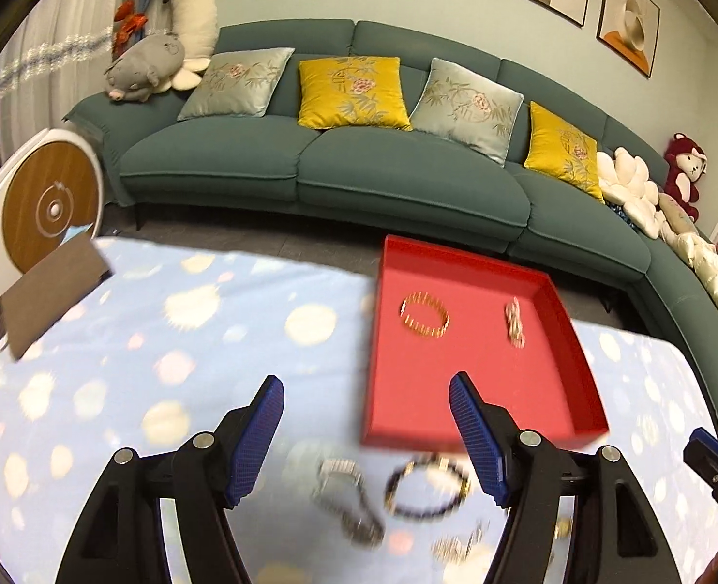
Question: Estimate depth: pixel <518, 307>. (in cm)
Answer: 34.8 centimeters

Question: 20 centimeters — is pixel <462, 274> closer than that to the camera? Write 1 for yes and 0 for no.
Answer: 0

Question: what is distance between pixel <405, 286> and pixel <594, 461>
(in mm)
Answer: 318 millimeters

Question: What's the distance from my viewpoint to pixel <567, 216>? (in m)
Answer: 0.795 meters

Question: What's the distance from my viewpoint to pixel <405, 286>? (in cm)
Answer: 37.0 centimeters

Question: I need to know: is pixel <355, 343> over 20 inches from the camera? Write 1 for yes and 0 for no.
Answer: 0

